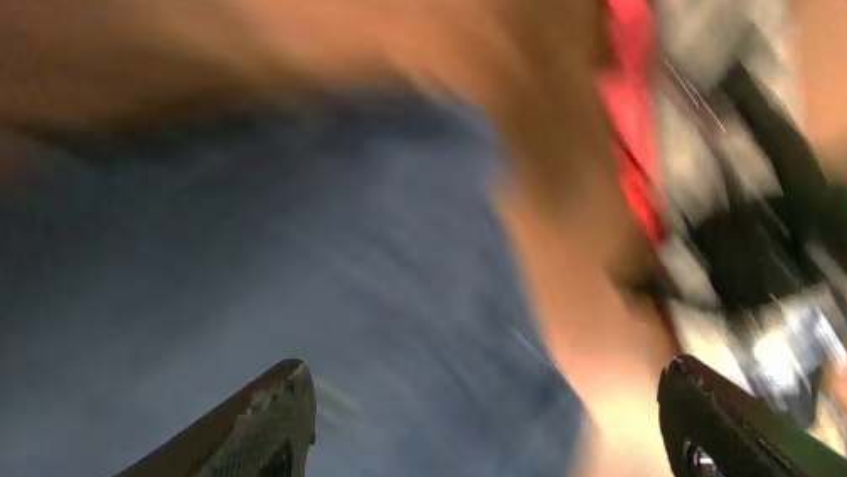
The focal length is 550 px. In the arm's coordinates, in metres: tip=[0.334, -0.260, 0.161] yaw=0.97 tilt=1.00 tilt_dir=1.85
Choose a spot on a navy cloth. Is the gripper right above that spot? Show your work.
Navy cloth: at (206, 250)
Spot straight below the gripper: (181, 353)
Error right in the picture ≈ 0.003 m
Error up in the picture ≈ 0.041 m
Picture right, in the arm's axes = (cos(yaw), sin(yaw)) = (cos(0.97), sin(0.97)) = (0.565, 0.825)
Picture up, in the arm's axes = (-sin(yaw), cos(yaw)) = (-0.825, 0.565)
Move = error right × picture right + error up × picture up = 0.003 × (0.565, 0.825) + 0.041 × (-0.825, 0.565) = (-0.032, 0.026) m
Goal = tip + move = (0.334, -0.260) + (-0.032, 0.026) = (0.302, -0.234) m
Length of the move = √((-0.032)² + 0.026²) = 0.041 m
Lined up (within 0.02 m)? 0.041 ≥ 0.02, so no
